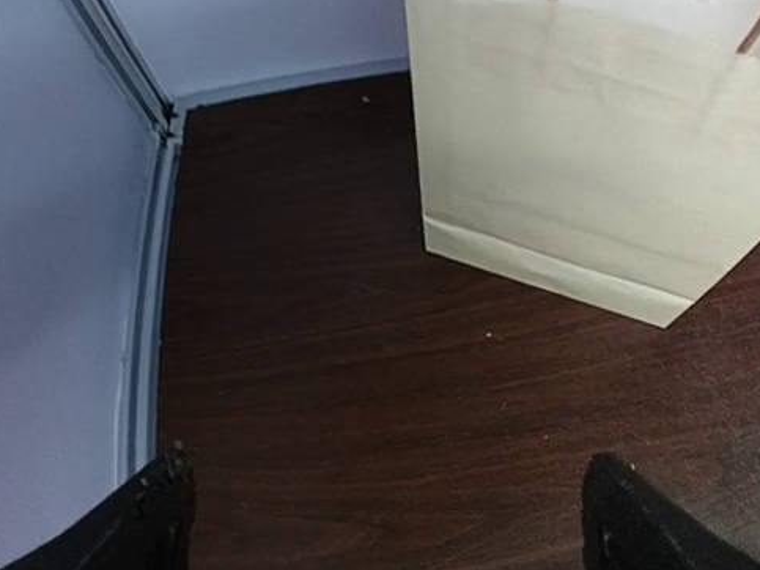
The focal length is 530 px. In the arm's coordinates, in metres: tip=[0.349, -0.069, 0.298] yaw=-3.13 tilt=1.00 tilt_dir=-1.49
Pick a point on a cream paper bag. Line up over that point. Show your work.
Cream paper bag: pixel (619, 125)
Spot straight below the gripper: (431, 505)
Offset right in the picture ≈ 0.100 m
Offset up in the picture ≈ 0.151 m
Picture right, in the arm's axes = (cos(yaw), sin(yaw)) = (cos(-3.13), sin(-3.13)) = (-1.000, -0.012)
Picture up, in the arm's axes = (-sin(yaw), cos(yaw)) = (0.012, -1.000)
Move = offset right × picture right + offset up × picture up = 0.100 × (-1.000, -0.012) + 0.151 × (0.012, -1.000) = (-0.098, -0.152) m
Goal = tip + move = (0.349, -0.069) + (-0.098, -0.152) = (0.251, -0.221) m
Length of the move = √((-0.098)² + (-0.152)²) = 0.181 m
Lined up to begin with (within 0.02 m)? 0.181 ≥ 0.02, so no
